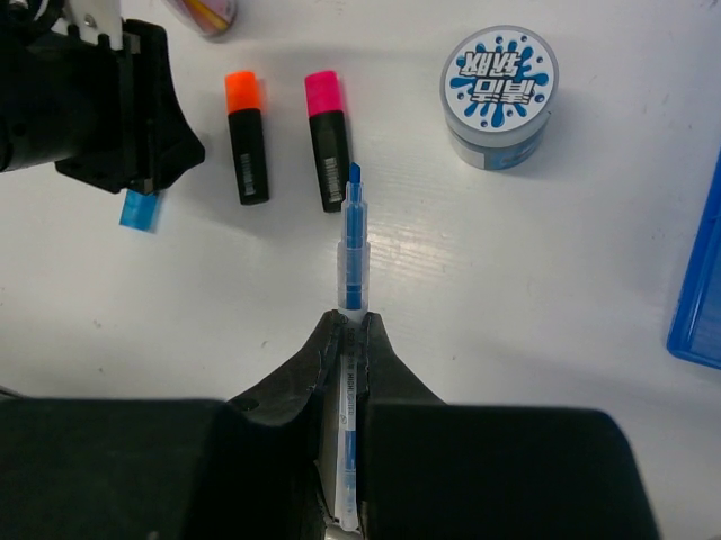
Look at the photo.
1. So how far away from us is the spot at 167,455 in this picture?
0.031 metres
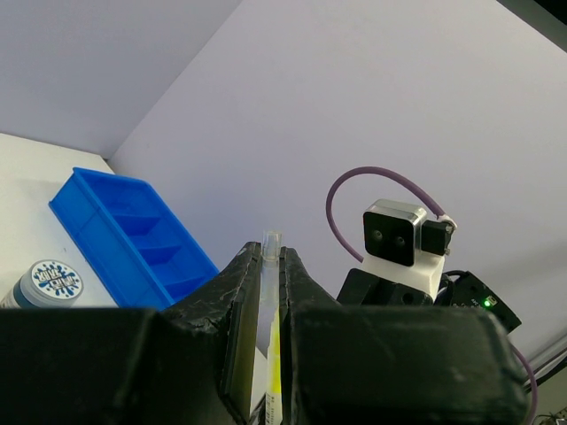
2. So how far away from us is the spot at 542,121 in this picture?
0.664 metres
